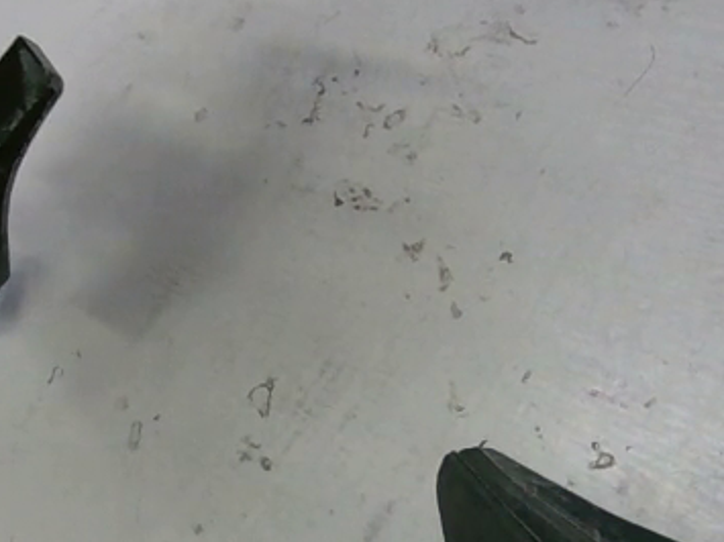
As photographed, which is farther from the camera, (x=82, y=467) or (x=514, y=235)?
(x=82, y=467)

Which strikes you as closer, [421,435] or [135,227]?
[421,435]

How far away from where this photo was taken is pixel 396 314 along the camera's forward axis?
298 mm

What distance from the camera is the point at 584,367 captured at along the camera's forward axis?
261mm

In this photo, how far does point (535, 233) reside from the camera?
287 millimetres

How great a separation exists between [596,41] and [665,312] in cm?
9.8

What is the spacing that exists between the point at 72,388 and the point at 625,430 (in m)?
0.22

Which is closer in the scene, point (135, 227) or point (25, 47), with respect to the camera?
point (25, 47)

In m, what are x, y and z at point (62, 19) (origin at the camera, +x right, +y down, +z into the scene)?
(-0.166, -0.139, 0.483)

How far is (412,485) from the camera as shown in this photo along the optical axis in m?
0.27

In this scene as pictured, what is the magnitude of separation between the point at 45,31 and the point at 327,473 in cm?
33.1

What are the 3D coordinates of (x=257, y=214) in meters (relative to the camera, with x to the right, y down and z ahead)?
(-0.041, -0.022, 0.348)

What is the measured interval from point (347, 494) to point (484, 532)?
15.4 cm

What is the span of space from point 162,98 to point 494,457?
31.5 centimetres

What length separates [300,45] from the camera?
1.232ft

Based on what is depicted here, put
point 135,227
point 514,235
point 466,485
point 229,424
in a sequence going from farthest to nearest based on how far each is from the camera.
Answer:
point 135,227
point 229,424
point 514,235
point 466,485

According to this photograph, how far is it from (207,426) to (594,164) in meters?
0.16

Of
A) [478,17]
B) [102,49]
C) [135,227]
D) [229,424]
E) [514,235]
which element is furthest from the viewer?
[102,49]

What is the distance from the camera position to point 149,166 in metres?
0.39

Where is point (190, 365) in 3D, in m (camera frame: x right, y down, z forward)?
(-0.066, 0.036, 0.333)

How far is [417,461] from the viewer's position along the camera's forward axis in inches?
10.73

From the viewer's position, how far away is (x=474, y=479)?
0.13m

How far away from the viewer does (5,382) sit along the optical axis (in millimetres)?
383
